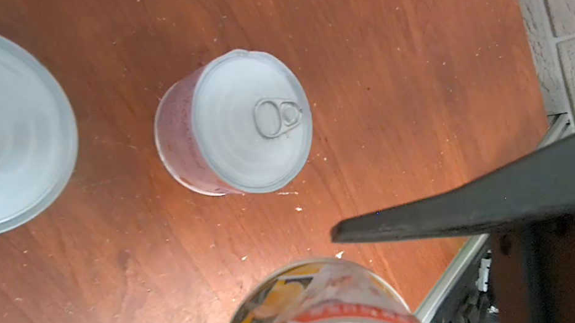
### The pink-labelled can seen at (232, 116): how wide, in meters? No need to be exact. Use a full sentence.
A grasp on the pink-labelled can seen at (232, 116) requires a jaw opening of about 0.09 m.

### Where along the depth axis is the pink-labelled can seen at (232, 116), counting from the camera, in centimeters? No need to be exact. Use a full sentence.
In camera coordinates, the pink-labelled can seen at (232, 116) has a depth of 23 cm.

